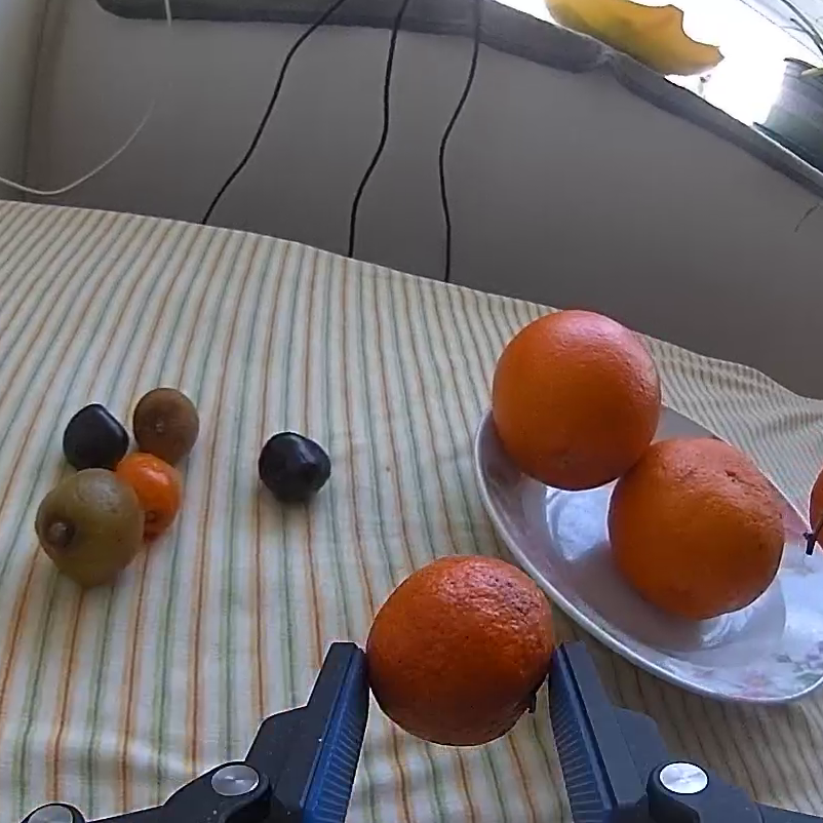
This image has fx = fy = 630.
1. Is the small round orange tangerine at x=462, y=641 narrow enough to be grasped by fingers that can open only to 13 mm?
No
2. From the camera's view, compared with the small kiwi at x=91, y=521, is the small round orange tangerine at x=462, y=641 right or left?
right
